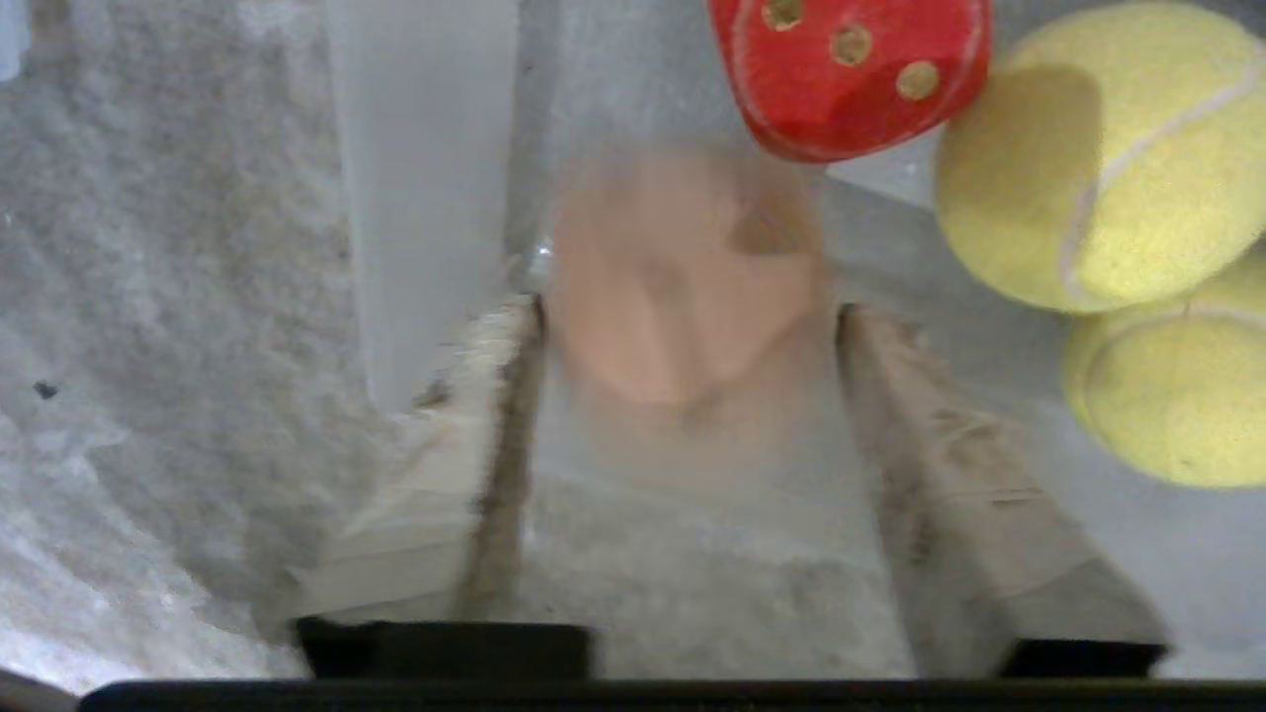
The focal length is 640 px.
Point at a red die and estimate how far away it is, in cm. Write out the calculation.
Pixel: (855, 70)
Endpoints: (730, 81), (983, 81)
Size in the image = 983 - 730 = 253 px
True size ≈ 4.8 cm
Depth = focal length · true size / size in the image = 640 · 4.8 / 253 = 12.1 cm
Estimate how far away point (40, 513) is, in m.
0.48
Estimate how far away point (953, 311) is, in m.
0.21
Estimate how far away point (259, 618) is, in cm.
51.6
